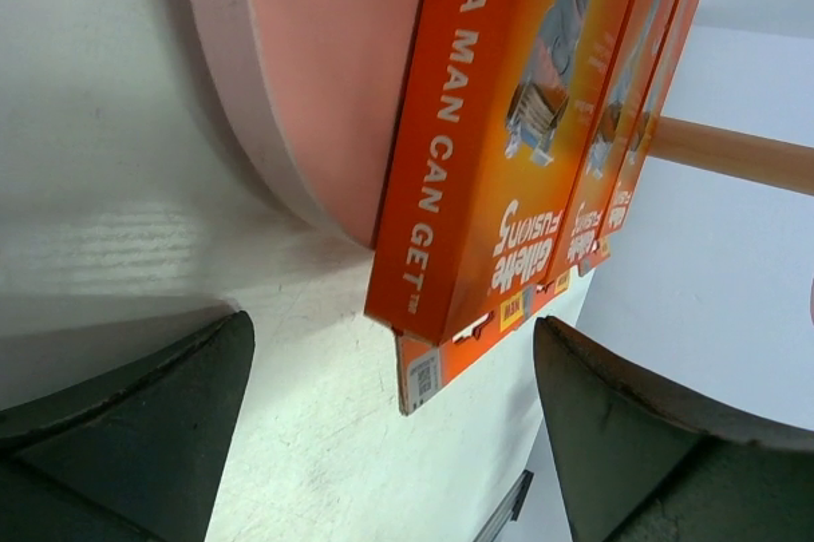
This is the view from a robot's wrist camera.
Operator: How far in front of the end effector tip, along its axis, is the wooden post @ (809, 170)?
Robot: Roughly 18 cm.
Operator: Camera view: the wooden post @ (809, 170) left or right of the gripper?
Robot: Right.
